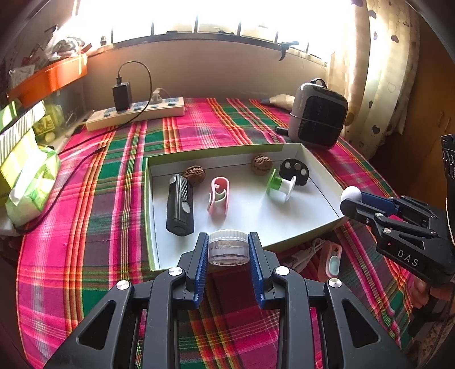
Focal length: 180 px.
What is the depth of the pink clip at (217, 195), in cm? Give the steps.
Actual size ≈ 2.1 cm
Endpoints: (209, 194), (228, 197)
Size in the image = √((228 - 209)² + (197 - 194)²) = 19 px
Depth = focal length · actual size / size in the image = 180 · 2.1 / 19 = 19.9 cm
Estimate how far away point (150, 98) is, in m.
0.335
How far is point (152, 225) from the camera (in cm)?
16.3
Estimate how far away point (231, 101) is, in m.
0.475
